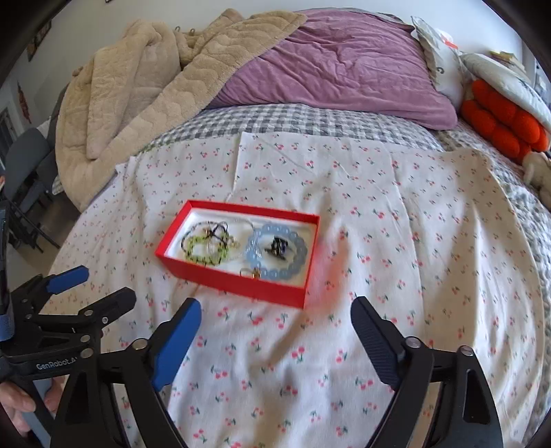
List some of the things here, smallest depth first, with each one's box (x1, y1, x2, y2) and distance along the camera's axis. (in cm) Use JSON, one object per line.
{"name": "red jewelry box", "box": [155, 201, 320, 308], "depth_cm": 20.4}
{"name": "black hair claw clip", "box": [264, 236, 292, 261], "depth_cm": 22.4}
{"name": "blue bead bracelet", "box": [245, 223, 308, 281], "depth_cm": 22.9}

